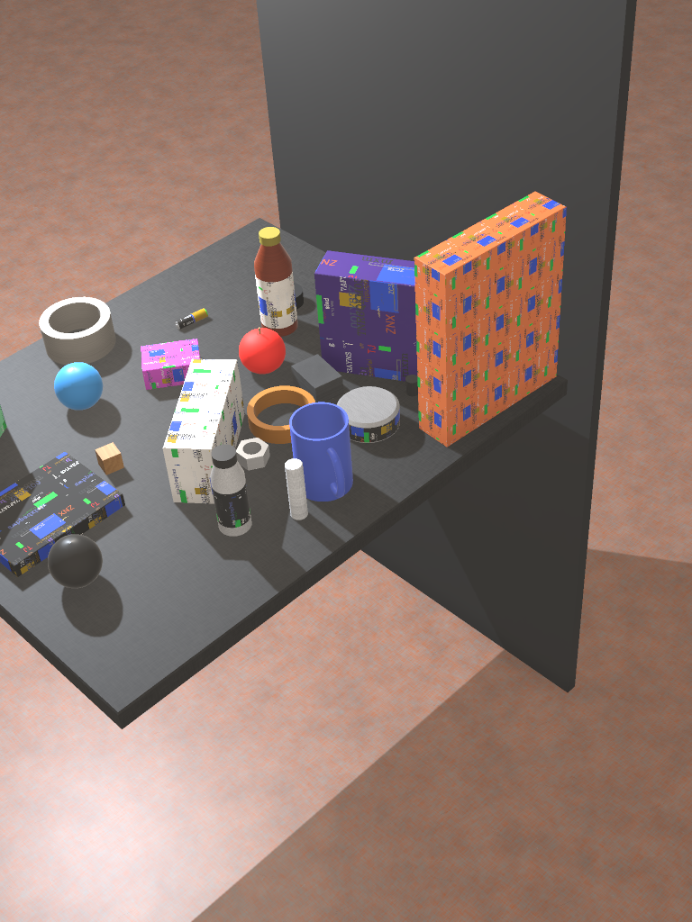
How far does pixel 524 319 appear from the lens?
1744 millimetres

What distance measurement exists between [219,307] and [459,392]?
482 millimetres

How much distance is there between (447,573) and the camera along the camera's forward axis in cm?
247.1

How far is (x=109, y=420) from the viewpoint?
1.85m

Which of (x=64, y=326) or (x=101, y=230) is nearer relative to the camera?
(x=64, y=326)

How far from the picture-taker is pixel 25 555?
1.64 metres

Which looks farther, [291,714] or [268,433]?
[291,714]

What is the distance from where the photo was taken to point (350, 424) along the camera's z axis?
5.806 ft

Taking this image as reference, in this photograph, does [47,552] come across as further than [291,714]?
No

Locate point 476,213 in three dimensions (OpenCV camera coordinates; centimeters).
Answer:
(18.5, -35.1, 190.1)

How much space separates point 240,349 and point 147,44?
9.458 feet

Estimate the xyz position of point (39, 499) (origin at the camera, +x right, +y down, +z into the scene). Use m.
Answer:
(-0.392, 0.049, 1.712)

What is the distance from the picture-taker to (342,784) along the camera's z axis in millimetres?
2264

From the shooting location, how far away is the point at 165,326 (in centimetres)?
200.9

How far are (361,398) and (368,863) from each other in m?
0.81

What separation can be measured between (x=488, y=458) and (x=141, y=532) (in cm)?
70.6

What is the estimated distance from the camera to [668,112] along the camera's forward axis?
3.90 meters
